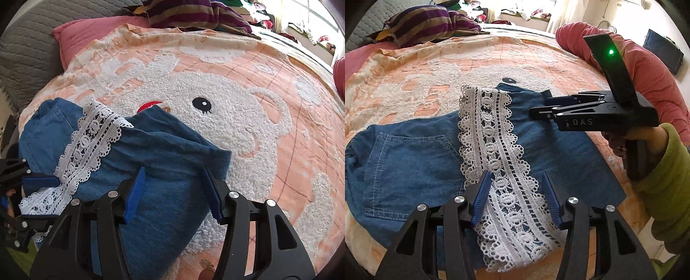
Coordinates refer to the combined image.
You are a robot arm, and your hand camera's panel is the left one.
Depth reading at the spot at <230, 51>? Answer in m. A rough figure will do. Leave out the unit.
0.29
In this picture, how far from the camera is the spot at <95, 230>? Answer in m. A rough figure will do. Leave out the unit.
0.08
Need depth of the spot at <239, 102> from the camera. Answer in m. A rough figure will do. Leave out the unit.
0.17
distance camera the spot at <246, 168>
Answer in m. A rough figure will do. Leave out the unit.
0.12
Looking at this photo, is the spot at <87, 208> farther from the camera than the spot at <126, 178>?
no
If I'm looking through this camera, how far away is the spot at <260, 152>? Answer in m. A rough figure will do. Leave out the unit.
0.13
